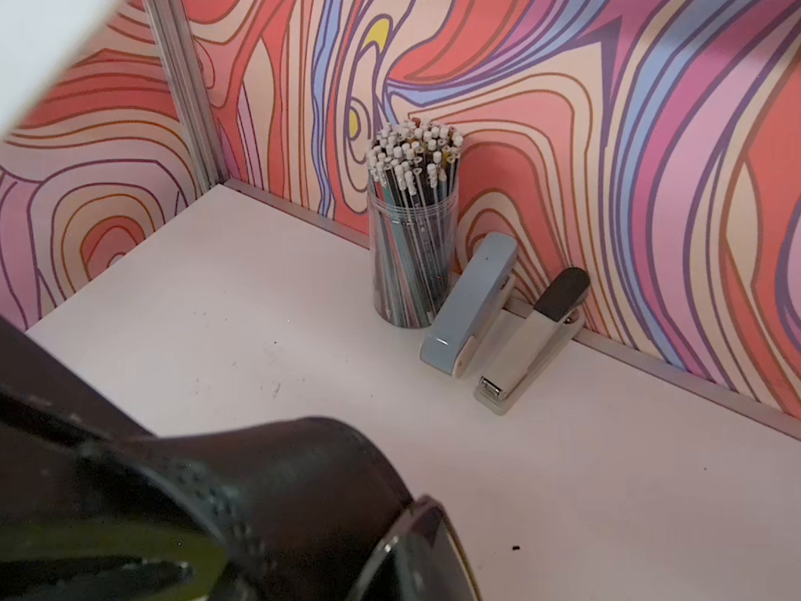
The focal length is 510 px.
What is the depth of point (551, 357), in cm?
50.2
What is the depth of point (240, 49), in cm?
64.1
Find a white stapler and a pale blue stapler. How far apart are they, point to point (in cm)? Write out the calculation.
White stapler: pixel (537, 340), depth ≈ 47.4 cm
Pale blue stapler: pixel (470, 301), depth ≈ 49.6 cm
Gap across the image ≈ 6.5 cm
Depth gap = 49.6 - 47.4 = 2.2 cm
Straight-line distance = sqrt(gap across the image^2 + depth gap^2) = sqrt(6.5^2 + 2.2^2) = 6.9 cm
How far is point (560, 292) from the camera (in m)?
0.49
